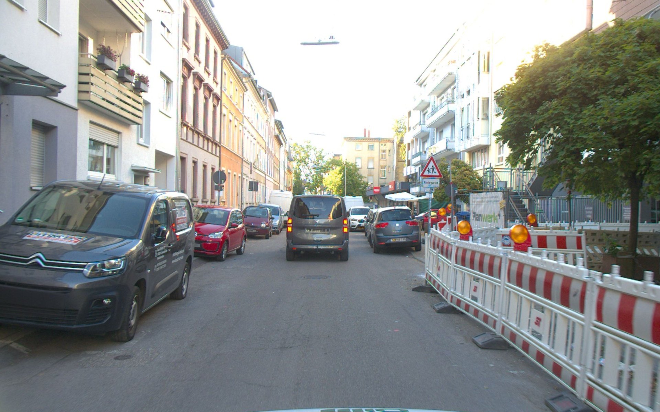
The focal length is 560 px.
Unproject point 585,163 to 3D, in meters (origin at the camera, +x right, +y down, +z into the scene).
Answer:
(4.49, -0.67, 9.97)

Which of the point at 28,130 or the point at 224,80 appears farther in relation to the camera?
the point at 224,80

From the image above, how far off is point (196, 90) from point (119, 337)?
22.8 meters

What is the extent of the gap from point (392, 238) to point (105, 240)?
44.1ft

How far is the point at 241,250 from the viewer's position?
1830 centimetres

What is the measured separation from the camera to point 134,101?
17.0m

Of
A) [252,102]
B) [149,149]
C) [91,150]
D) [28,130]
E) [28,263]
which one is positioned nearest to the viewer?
[28,263]

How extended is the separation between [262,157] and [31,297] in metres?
56.2

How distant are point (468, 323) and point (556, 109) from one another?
4.92m

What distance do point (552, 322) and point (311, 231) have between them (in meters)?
10.7

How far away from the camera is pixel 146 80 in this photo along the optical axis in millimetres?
17026

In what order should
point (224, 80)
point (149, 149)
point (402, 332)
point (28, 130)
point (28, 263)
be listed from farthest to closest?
point (224, 80)
point (149, 149)
point (28, 130)
point (402, 332)
point (28, 263)

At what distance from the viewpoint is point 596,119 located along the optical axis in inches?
382

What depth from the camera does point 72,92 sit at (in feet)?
43.3

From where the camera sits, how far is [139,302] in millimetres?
6771

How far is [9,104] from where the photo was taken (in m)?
9.91

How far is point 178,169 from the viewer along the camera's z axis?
77.4 ft

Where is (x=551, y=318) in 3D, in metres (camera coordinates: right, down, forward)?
(2.05, 1.04, 5.27)

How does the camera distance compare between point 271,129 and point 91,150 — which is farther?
point 271,129

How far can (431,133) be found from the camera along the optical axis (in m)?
52.7

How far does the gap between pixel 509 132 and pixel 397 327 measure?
5.92m

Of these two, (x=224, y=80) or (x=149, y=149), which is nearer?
(x=149, y=149)

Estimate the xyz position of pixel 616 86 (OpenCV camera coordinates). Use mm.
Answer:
(5426, -2140, 10716)
